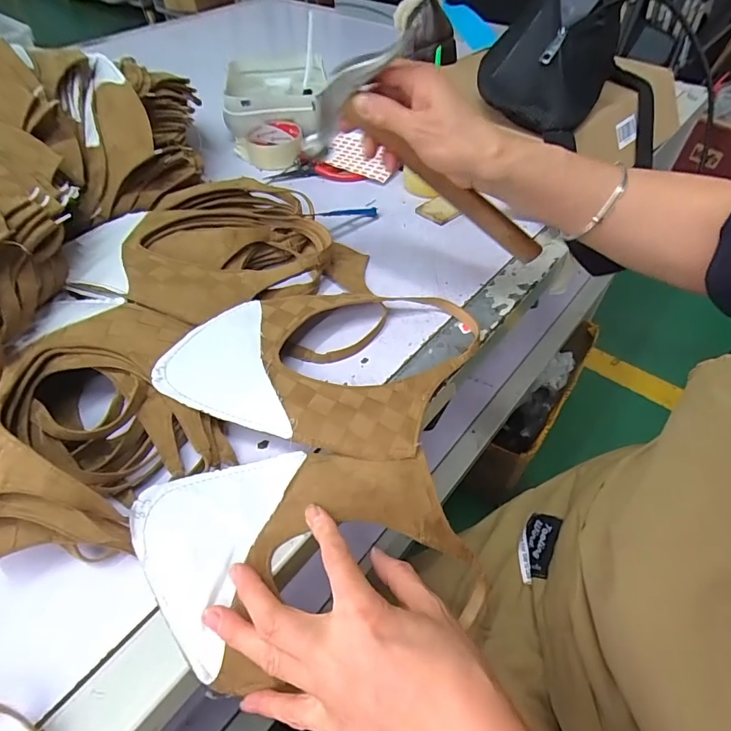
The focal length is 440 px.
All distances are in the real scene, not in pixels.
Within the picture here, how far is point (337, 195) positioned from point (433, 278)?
0.731ft

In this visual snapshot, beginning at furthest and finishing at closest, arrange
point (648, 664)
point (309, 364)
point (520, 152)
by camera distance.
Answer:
point (309, 364) > point (520, 152) > point (648, 664)

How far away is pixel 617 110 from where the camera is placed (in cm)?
55.7

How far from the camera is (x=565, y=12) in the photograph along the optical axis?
0.48 metres

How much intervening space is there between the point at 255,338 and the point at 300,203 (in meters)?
0.23

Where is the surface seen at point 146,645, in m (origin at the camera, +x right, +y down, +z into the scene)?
(-0.127, 0.162, 0.255)

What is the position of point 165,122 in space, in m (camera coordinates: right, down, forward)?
(-0.244, -0.297, 0.536)

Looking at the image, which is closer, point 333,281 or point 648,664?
point 648,664

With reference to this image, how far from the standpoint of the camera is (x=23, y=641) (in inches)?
10.22

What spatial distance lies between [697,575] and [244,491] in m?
0.26

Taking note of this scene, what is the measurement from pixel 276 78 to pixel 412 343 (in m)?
0.62

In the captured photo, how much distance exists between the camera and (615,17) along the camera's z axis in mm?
486

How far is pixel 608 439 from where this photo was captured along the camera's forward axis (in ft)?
4.17

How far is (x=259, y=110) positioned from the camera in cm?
63.3

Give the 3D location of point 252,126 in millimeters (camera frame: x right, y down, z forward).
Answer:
(-170, -358, 659)

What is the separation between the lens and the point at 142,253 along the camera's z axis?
40.5 cm

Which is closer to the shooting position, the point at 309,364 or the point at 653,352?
the point at 309,364

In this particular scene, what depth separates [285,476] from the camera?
30.9 cm

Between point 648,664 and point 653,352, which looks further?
point 653,352

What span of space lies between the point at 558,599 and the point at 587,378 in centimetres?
108.7

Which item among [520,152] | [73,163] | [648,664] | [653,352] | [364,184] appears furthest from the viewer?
[653,352]

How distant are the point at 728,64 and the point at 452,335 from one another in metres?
2.28

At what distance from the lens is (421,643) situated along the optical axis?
0.717 ft
